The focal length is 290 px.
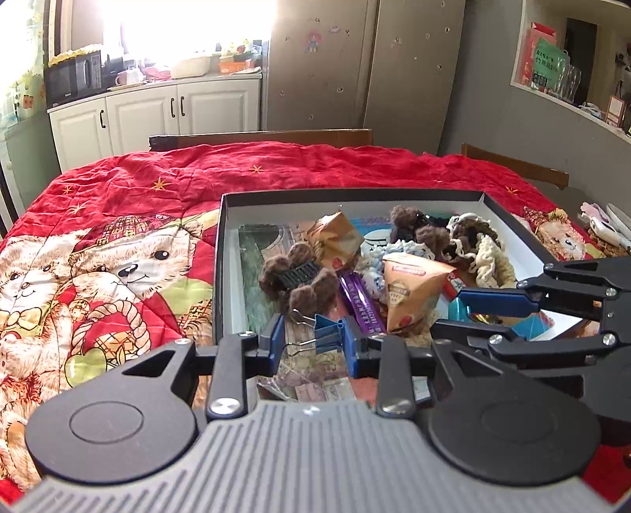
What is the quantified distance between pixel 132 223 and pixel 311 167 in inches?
10.01

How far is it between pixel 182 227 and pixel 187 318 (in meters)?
0.124

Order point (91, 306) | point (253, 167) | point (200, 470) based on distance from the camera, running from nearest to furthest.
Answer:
1. point (200, 470)
2. point (91, 306)
3. point (253, 167)

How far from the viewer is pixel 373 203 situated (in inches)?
11.86

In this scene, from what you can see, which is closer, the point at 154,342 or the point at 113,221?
the point at 154,342

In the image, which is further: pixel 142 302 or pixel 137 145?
pixel 137 145

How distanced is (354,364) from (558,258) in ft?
1.264

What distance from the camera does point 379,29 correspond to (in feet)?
3.221

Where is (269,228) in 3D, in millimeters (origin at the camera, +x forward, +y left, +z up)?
(277, 41, 22)

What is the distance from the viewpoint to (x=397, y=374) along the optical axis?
0.247 ft

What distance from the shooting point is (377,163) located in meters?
0.443

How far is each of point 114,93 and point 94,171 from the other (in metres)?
1.319

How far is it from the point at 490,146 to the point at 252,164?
4.035ft

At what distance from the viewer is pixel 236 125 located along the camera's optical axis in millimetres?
1481

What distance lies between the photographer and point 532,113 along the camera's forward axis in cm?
84.7

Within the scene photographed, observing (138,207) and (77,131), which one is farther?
(77,131)

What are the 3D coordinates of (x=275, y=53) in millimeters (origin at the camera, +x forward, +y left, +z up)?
(997, 150, 804)

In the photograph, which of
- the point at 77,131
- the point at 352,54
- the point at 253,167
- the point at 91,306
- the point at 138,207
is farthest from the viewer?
the point at 77,131

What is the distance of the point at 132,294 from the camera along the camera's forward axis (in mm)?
206

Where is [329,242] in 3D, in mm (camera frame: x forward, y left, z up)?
(227, -13, 6)

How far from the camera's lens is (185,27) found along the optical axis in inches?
53.54

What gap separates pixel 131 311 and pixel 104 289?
43 mm

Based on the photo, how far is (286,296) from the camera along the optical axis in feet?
0.631
